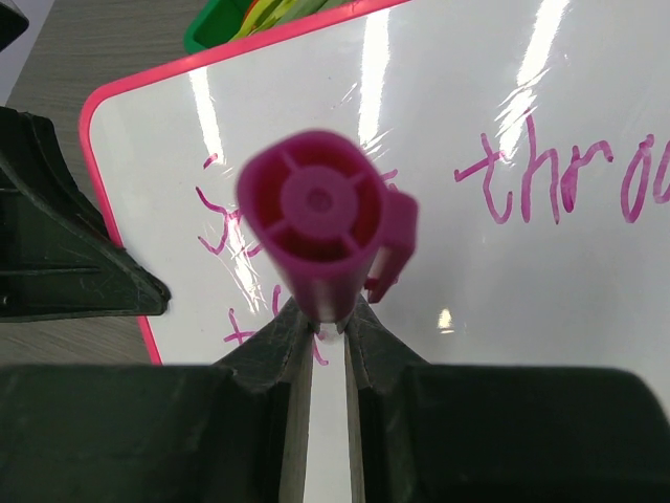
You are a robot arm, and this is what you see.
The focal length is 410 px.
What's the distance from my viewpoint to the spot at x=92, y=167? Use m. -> 0.202
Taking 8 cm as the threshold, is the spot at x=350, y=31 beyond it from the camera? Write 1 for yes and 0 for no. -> 1
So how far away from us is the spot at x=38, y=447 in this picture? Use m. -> 0.030
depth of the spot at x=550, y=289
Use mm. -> 158
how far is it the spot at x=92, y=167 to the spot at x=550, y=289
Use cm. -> 21.6
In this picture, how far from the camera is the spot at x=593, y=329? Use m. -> 0.157
